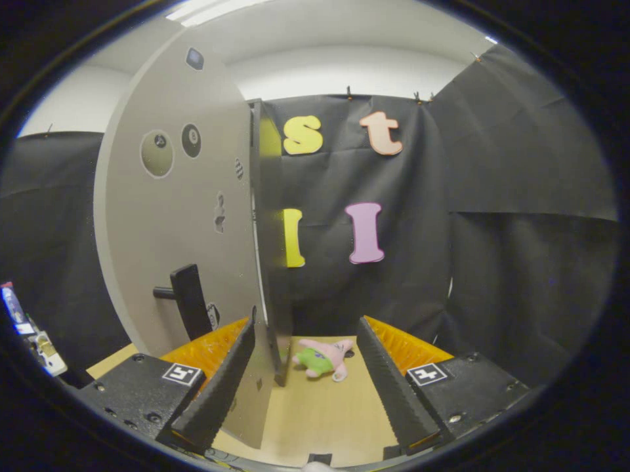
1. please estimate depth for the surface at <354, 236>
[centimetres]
94.6 centimetres
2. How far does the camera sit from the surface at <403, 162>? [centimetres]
88.7 centimetres
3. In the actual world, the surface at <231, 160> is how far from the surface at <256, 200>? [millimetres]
122 millimetres
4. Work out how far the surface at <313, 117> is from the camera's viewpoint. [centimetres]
90.6 centimetres
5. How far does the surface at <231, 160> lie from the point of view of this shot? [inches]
13.2 inches
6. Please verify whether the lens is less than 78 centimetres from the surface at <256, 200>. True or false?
True
